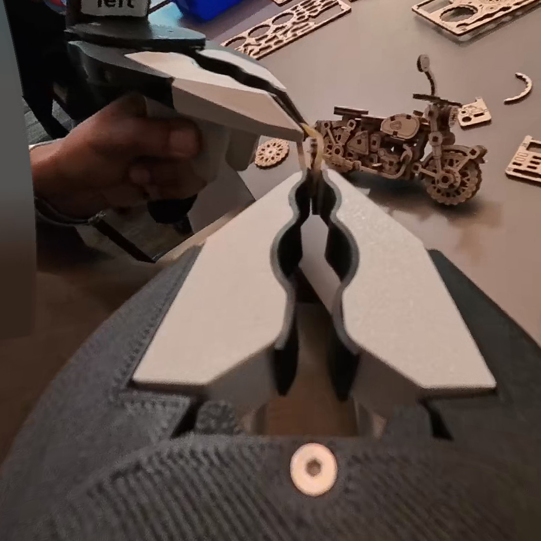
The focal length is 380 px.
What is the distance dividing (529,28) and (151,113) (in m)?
0.33

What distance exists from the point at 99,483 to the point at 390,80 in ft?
1.18

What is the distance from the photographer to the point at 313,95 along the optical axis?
0.35 meters

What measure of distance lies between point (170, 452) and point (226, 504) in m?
0.01

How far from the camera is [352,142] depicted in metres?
0.25

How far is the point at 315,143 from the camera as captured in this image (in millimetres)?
153

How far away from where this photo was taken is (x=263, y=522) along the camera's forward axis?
0.05 meters

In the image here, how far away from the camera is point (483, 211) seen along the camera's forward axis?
0.22 metres

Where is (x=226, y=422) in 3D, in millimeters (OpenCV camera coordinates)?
(-6, 22, 64)

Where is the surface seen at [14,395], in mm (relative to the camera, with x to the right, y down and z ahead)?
(-117, 54, 208)

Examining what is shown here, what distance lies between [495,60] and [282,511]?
360mm

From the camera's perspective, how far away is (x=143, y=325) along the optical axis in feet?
0.26

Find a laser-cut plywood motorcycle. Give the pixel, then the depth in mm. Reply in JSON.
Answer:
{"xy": [397, 147], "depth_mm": 236}

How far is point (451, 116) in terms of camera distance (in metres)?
0.21

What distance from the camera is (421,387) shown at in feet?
0.21
